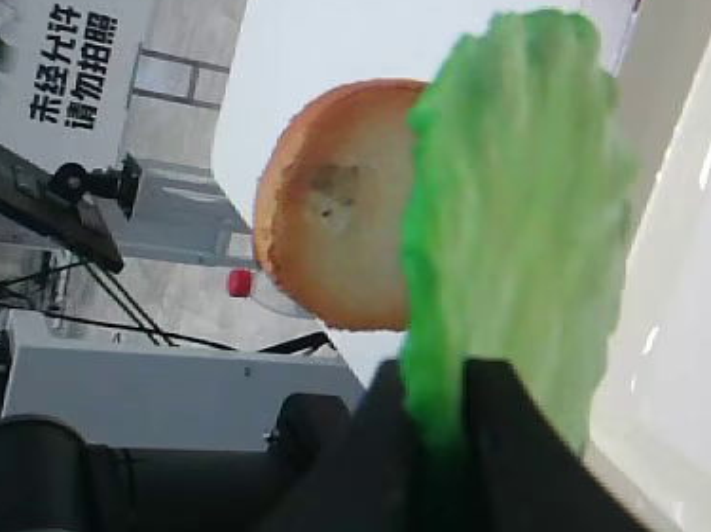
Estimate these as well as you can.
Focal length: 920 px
Give me the range from the camera to point [457, 148].
=> 111 mm.
farther from camera: point [539, 498] than point [264, 154]?
=> No.
Would you say point [552, 70] lies more than 70 mm from where the camera is?
=> Yes.
Which object lies further away from the lens, point [256, 337] or point [247, 74]?
=> The more distant is point [256, 337].
